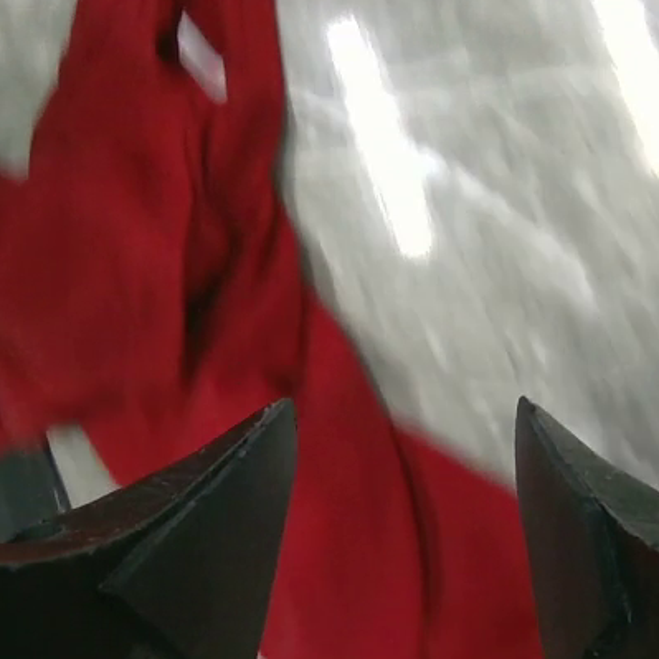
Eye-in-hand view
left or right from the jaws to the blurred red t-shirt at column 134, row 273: left
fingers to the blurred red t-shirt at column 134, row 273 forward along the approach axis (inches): 3.8
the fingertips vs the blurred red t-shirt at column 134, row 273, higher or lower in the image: lower
